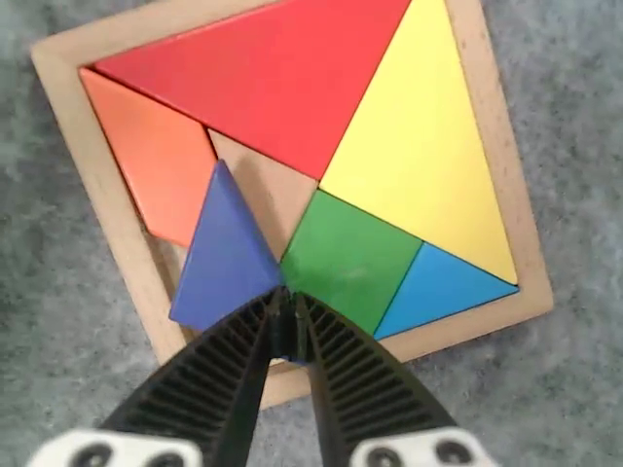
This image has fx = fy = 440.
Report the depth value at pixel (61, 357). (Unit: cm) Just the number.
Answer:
14.2
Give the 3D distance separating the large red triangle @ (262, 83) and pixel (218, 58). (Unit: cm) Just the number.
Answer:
1.4
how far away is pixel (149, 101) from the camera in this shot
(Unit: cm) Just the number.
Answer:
12.7
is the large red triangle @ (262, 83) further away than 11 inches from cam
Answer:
Nope.
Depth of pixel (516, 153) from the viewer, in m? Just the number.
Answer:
0.132
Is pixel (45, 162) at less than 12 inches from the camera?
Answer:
Yep.
